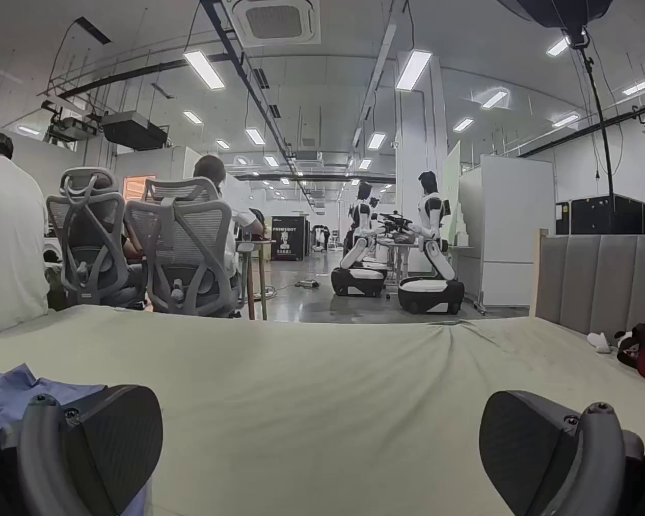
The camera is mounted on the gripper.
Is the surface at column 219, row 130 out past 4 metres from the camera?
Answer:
Yes.
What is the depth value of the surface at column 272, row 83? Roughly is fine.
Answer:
I'd estimate 6.6 metres.
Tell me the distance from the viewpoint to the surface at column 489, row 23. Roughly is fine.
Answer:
Close to 3.7 metres.
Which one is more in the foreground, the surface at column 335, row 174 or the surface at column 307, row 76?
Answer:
The surface at column 307, row 76 sits closer.
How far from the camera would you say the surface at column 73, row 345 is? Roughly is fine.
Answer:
About 0.6 metres.
